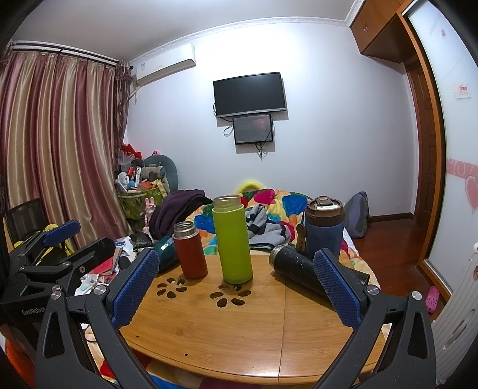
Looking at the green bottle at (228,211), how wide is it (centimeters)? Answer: That'd be about 6.0 centimeters.
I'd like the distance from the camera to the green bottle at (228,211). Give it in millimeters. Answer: The depth is 326 millimeters.
